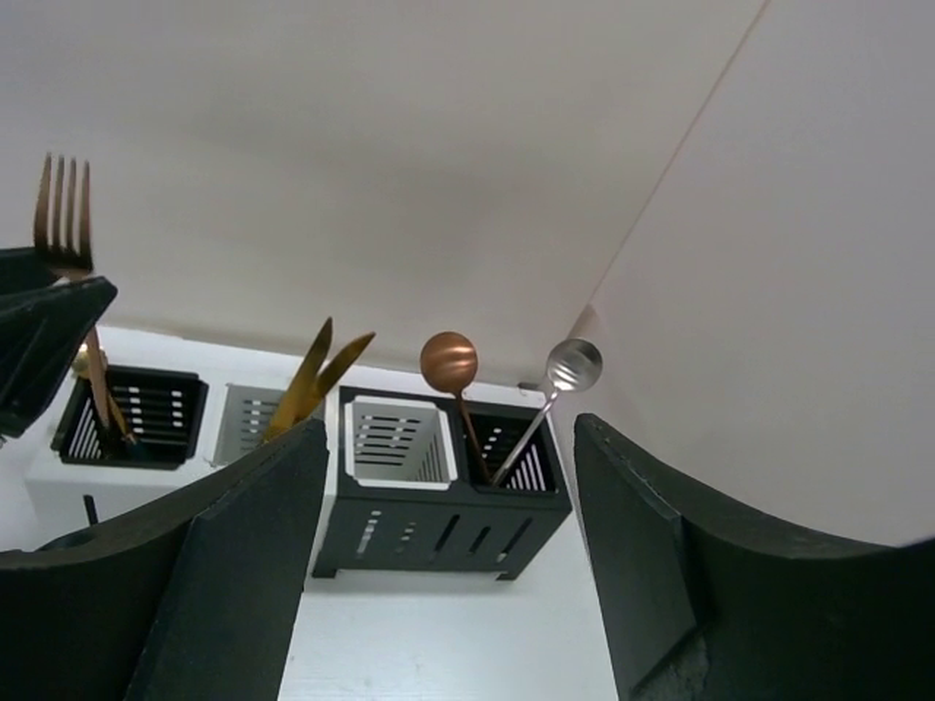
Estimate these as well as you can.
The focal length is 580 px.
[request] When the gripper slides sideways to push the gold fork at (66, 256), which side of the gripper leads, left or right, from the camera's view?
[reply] left
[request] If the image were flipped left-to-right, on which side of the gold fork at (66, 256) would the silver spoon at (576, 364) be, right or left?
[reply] left
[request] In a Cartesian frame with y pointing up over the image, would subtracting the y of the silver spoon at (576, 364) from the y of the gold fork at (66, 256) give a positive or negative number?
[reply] positive
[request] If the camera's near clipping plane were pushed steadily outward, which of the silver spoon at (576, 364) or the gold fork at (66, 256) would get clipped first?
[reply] the gold fork
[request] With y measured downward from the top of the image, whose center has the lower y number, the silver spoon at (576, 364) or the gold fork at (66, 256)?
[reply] the gold fork
